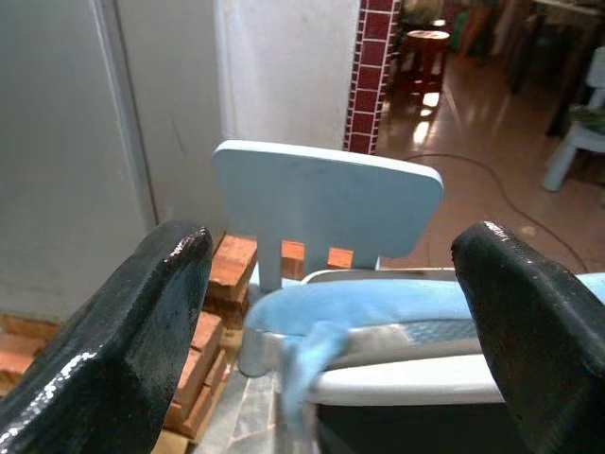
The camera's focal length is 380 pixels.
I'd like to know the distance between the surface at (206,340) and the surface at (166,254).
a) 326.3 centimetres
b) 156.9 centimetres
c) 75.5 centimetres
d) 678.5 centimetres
c

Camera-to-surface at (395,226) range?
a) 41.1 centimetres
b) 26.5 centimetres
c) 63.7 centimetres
c

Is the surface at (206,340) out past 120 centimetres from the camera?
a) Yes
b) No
b

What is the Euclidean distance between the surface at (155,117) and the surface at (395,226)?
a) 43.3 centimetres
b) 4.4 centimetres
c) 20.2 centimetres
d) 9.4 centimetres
a

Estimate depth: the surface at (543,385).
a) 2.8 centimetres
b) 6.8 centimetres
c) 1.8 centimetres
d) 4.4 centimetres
b

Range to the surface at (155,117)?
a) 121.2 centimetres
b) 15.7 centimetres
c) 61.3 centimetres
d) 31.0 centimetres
c

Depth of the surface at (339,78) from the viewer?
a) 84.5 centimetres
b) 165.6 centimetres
a

